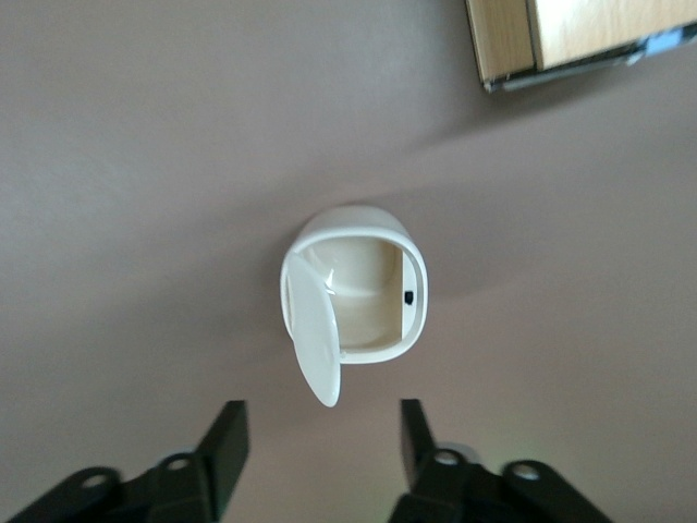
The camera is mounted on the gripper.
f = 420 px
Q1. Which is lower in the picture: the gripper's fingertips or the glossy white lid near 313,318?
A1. the gripper's fingertips

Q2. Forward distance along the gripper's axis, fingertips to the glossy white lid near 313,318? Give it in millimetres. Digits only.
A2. 227

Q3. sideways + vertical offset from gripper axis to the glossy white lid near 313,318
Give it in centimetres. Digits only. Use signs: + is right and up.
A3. [-2.8, -2.7]

